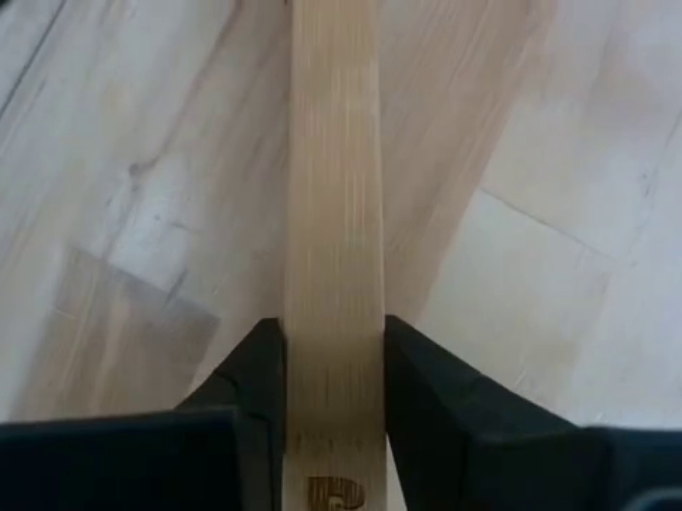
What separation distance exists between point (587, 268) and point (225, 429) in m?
0.119

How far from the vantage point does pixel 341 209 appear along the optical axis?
3.81 inches

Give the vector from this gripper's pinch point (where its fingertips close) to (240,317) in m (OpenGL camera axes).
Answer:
(-0.025, 0.005, -0.001)

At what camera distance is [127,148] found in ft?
0.352

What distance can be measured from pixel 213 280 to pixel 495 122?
83 millimetres

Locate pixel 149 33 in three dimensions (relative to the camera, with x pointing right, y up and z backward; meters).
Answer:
(-0.047, 0.055, -0.109)

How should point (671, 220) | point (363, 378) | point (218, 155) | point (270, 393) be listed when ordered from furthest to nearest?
point (671, 220)
point (218, 155)
point (363, 378)
point (270, 393)

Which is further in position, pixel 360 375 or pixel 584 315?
pixel 584 315

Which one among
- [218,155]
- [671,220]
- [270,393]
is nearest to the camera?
[270,393]

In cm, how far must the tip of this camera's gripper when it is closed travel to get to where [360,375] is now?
1.9

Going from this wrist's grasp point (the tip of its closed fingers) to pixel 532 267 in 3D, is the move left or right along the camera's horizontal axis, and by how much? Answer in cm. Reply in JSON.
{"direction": "right", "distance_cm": 4.9}

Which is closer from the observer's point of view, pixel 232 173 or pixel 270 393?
pixel 270 393

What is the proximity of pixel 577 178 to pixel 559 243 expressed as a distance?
0.018m

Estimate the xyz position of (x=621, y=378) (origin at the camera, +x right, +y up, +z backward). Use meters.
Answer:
(0.074, -0.033, -0.128)

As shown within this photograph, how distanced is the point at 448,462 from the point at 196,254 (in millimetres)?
74

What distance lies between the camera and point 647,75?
0.133 m

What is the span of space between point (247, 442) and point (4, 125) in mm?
109

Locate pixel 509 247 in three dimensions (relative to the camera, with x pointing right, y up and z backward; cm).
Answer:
(4.3, 0.2, -12.4)

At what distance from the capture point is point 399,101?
0.394 feet

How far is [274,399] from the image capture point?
6.6 cm

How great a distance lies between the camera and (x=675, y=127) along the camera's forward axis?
134 millimetres

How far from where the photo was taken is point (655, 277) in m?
0.131

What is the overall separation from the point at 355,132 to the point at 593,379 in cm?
9.1

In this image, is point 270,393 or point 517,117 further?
point 517,117

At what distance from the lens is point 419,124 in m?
0.121

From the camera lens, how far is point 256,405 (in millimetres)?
64

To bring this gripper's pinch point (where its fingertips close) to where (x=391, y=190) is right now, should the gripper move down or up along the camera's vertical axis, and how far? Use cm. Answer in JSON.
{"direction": "up", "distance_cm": 3.7}
